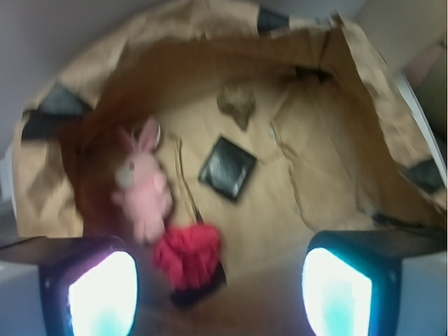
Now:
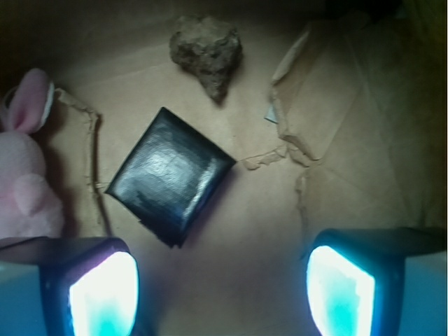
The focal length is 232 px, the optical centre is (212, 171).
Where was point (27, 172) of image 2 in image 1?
[157, 172]
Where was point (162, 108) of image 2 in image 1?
[220, 135]
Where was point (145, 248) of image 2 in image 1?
[213, 209]
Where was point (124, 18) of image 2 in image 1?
[191, 88]
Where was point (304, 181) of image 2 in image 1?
[292, 168]
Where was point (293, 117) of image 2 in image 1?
[284, 134]
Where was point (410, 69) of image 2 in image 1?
[343, 104]
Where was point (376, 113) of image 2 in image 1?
[328, 128]
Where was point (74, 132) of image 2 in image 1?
[168, 150]
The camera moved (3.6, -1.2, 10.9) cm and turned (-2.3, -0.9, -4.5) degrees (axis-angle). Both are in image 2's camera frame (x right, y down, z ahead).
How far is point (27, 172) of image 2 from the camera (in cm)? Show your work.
Same point in image 1: (157, 172)
Lens distortion: too large to triangulate
Estimated depth ≈ 9.5 cm
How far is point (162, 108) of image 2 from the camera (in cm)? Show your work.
Same point in image 1: (220, 135)
Lens distortion: small
Corrected for the turn = (220, 135) rotated by (2.3, 0.9, 4.5) degrees = (227, 126)
Disparity in x = 227 − 162 = 65 px
Pixels from centre = 227 − 212 = 15 px
Depth = (focal length × move right − pixels from centre × move ahead) ÷ disparity = (232 × 3.6 − 15 × 10.9) ÷ 65 = (835.2 − 163.5) ÷ 65 = 671.7 ÷ 65 = 10.3 cm
